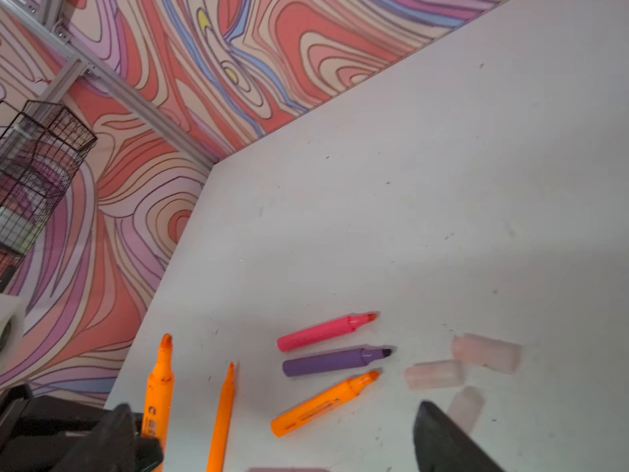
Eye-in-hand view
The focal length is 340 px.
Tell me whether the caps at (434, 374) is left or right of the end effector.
right

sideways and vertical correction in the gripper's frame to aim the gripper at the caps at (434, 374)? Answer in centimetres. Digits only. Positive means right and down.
(12.7, 11.7)

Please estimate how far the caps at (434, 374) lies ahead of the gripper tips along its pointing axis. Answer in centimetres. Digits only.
11.6

